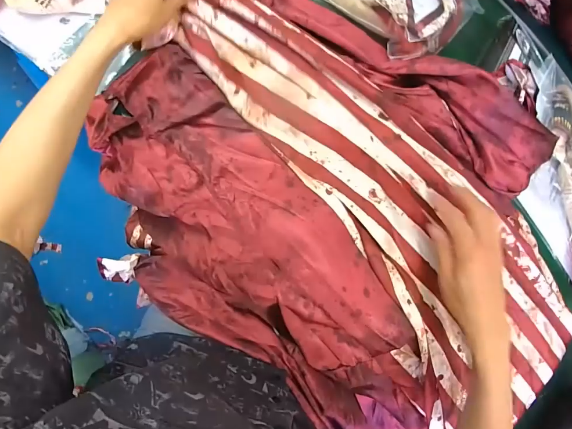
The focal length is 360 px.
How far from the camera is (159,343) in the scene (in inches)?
17.73

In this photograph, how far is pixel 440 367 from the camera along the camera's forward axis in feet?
1.318

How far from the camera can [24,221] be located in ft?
0.857

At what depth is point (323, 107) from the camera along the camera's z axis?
41.8 centimetres

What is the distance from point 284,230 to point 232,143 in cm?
12.5

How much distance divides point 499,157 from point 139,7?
479 mm

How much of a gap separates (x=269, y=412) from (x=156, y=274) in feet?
0.978

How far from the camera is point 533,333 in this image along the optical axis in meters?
0.446

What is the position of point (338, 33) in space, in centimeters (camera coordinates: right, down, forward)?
(7.9, -23.8, 42.9)

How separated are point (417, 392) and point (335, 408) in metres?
0.166

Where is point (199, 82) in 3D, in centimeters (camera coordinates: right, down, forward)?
(-10.5, -17.2, 43.1)

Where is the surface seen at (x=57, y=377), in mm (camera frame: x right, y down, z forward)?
(-159, 117, 198)

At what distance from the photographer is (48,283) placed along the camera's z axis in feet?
3.431

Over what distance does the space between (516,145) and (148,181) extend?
498 millimetres

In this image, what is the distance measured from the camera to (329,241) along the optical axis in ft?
1.300

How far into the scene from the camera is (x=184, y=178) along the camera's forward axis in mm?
407

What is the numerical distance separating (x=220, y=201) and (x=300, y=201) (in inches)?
3.50

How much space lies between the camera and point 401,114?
440 mm
